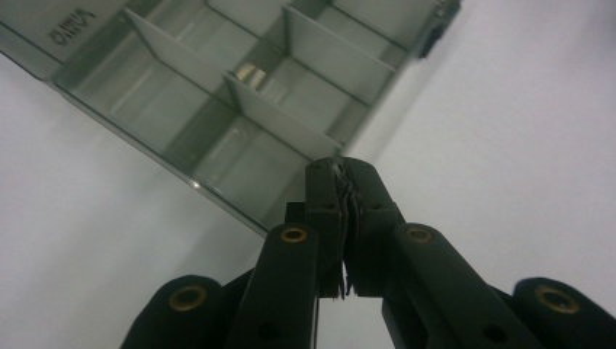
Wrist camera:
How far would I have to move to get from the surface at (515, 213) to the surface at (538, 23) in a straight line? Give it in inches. About 5.3 in apart.
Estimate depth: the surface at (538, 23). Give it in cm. That's 21.4 cm.
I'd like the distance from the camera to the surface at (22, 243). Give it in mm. Close to 164 mm.
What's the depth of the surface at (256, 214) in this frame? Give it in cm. Around 17.3 cm.
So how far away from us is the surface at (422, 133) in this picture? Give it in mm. Looks like 190 mm.
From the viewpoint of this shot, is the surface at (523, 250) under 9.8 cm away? No.
